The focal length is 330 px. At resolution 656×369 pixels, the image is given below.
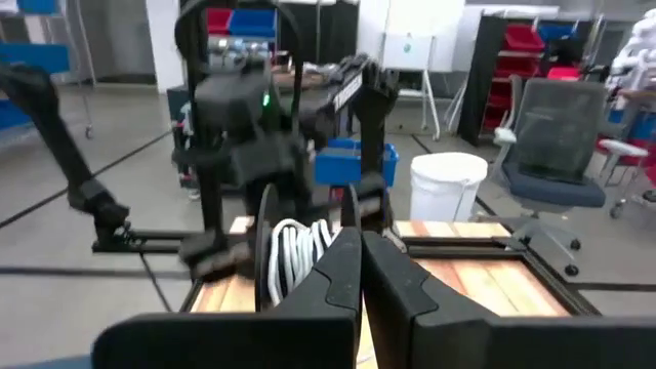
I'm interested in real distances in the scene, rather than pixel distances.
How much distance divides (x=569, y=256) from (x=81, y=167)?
255.3 centimetres

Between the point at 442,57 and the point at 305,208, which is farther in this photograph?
the point at 442,57

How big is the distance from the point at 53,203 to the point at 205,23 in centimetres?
278.8

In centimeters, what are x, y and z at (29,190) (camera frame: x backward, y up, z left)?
(-275.5, -2.9, 251.3)

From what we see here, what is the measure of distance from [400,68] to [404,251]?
453.8 centimetres

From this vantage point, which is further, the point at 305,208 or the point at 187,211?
the point at 187,211

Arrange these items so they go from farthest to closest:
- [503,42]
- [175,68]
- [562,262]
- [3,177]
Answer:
[175,68] → [503,42] → [3,177] → [562,262]

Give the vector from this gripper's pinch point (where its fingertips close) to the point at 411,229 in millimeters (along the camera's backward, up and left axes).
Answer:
(-798, -97, -214)

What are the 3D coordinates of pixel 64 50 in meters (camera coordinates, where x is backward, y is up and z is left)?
(-3.639, 1.504, 2.935)

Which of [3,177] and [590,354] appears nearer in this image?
[590,354]

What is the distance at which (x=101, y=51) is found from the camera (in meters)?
5.495

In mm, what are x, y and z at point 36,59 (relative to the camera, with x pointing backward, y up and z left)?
(-3377, 1299, 3003)

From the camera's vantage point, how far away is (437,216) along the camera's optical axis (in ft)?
6.318

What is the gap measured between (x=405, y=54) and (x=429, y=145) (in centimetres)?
138.1

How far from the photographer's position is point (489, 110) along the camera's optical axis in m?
4.414

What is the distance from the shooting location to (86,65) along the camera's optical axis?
17.612 feet

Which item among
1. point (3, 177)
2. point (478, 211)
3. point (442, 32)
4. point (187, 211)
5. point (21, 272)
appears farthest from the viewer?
point (442, 32)

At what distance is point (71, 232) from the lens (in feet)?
7.231

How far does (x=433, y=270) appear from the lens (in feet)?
2.466

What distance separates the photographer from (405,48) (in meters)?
4.706

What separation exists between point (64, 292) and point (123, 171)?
173.0 centimetres

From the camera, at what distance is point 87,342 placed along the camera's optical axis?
141.5 centimetres

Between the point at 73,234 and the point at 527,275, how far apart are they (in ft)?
8.470

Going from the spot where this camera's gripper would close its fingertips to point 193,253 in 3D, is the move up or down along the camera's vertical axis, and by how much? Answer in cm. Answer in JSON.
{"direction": "down", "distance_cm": 3.6}

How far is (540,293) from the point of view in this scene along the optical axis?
691 mm

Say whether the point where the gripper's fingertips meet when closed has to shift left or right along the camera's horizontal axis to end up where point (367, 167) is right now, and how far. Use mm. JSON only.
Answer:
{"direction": "right", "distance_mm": 66}

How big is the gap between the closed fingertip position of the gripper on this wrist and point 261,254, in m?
0.034
